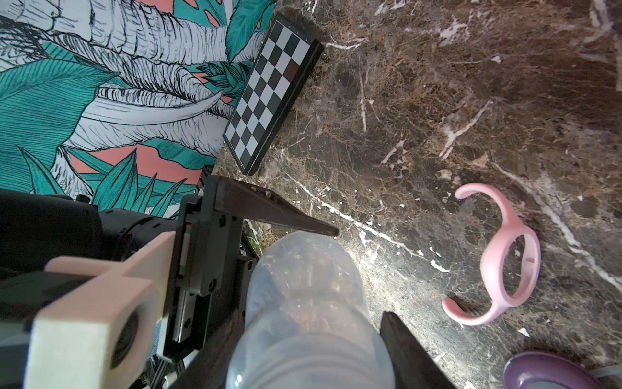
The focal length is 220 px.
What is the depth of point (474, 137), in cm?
24.2
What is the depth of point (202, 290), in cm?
13.5
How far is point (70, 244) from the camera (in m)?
0.131
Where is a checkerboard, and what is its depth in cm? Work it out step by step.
Pixel: (269, 91)
Edge pixels: (232, 153), (301, 28)
Span in the image = √((301 - 232)² + (153 - 28)²) = 143 px
Physical span ≈ 27.6 cm
Distance = focal length × physical span / span in the image = 220 × 27.6 / 143 = 42.5 cm
